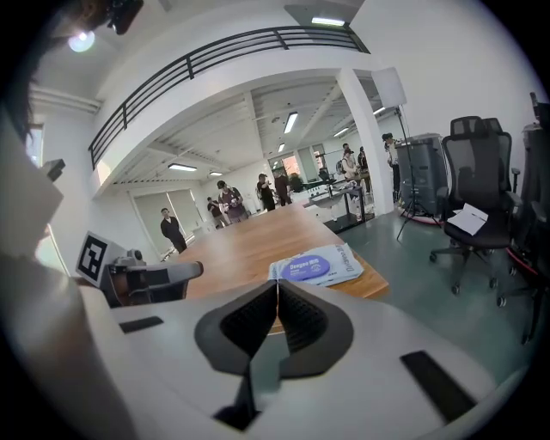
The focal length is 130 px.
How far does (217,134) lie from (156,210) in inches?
127.02

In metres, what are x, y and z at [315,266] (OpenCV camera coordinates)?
(0.091, 0.116, 0.280)

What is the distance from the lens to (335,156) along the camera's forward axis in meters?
4.632

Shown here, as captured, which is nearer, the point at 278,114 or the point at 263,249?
the point at 263,249

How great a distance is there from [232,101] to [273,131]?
7.471 feet

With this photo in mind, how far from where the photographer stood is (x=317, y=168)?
4.872 m

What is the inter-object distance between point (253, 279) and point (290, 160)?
16.395 ft

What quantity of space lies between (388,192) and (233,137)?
380.5 cm

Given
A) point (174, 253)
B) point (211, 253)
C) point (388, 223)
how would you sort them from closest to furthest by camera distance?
point (211, 253)
point (388, 223)
point (174, 253)

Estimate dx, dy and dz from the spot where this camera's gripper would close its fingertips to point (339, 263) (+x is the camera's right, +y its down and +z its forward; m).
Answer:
(0.149, 0.053, 0.160)

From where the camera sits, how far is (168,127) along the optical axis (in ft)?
4.487

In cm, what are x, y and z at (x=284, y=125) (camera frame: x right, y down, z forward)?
(27.2, -289.6, 359.5)

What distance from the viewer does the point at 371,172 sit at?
1695mm

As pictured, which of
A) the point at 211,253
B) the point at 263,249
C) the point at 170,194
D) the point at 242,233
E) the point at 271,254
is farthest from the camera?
the point at 170,194

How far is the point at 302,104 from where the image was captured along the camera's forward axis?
2578mm

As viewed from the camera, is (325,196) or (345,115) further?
(345,115)

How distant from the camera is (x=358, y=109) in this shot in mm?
1357

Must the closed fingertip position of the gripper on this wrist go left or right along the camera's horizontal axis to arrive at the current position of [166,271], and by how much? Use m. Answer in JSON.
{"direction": "left", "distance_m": 0.135}

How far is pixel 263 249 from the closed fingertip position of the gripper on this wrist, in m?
0.420

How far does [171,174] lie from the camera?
362.7 centimetres

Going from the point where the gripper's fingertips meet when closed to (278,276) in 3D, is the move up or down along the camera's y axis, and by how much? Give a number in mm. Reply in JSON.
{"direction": "down", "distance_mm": 99}

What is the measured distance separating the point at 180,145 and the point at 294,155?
3.767 meters

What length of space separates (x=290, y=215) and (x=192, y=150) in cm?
367.1

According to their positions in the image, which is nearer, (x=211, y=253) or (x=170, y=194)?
(x=211, y=253)

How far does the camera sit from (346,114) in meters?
3.468

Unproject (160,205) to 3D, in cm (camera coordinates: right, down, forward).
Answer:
(-404.7, -37.5, 362.7)

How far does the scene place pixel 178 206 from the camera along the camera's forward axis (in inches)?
169.61
